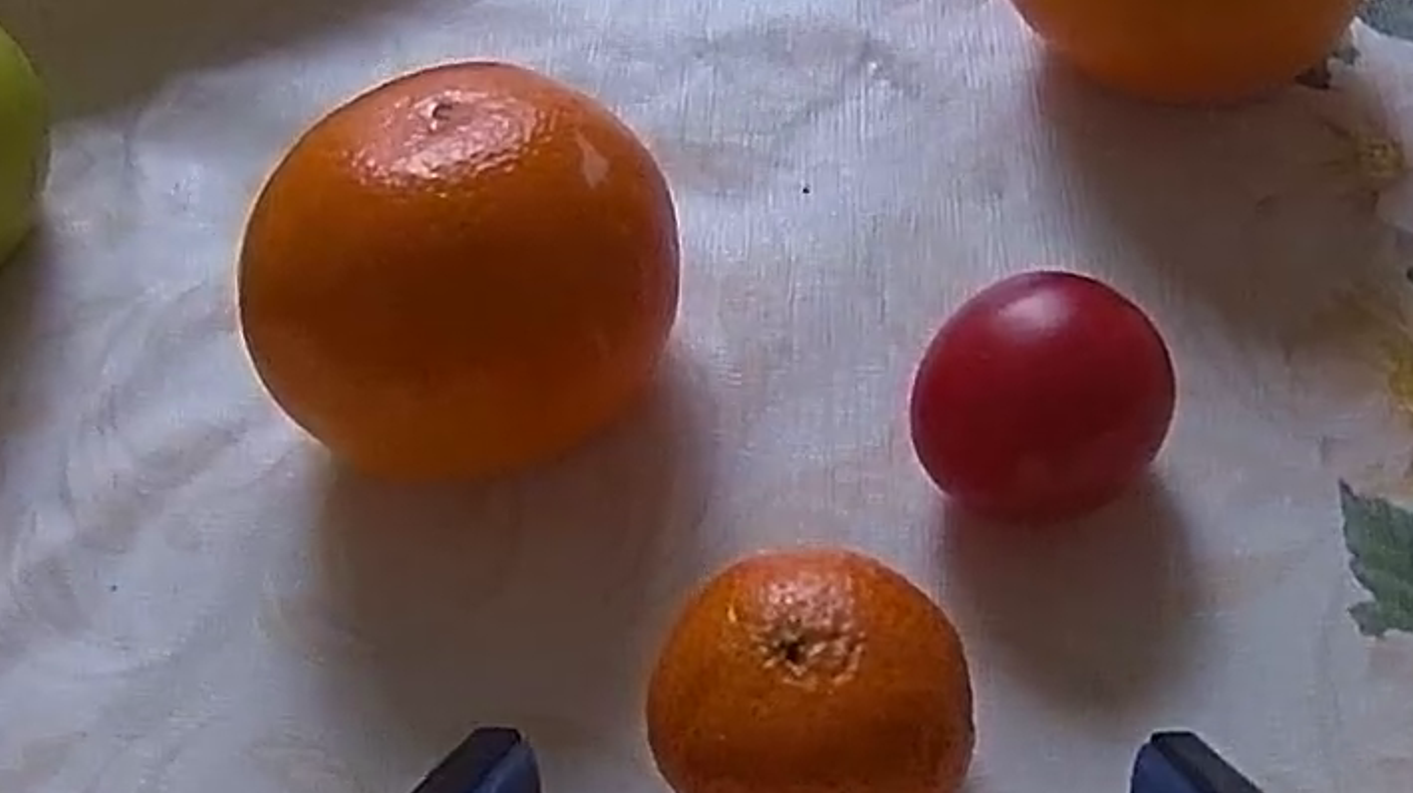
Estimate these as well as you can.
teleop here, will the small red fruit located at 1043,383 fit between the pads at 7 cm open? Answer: yep
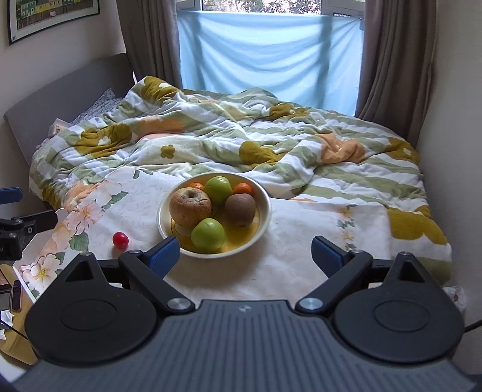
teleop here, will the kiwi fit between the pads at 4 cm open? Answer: nope
